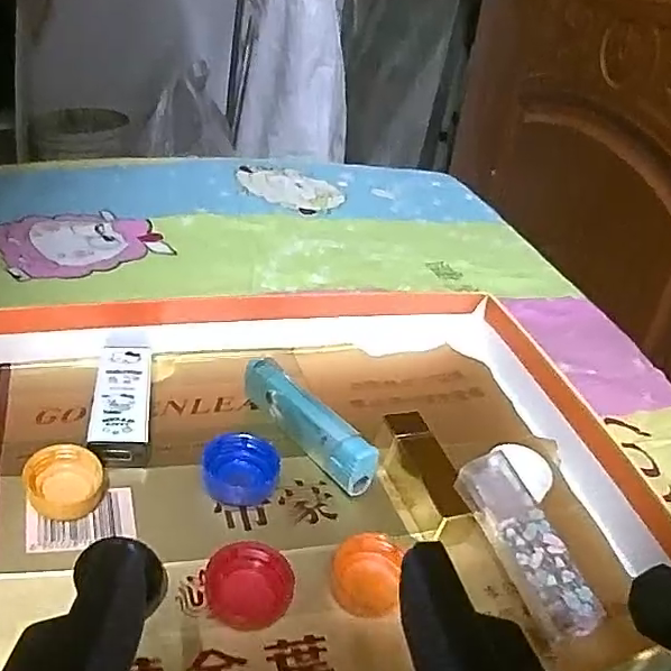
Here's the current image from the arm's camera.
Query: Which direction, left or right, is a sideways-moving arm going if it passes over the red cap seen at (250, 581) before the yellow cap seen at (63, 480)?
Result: Left.
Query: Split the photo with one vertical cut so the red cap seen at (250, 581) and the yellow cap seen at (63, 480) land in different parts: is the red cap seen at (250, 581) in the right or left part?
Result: Right.
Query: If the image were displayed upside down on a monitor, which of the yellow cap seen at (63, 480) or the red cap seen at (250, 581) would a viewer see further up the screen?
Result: The red cap.
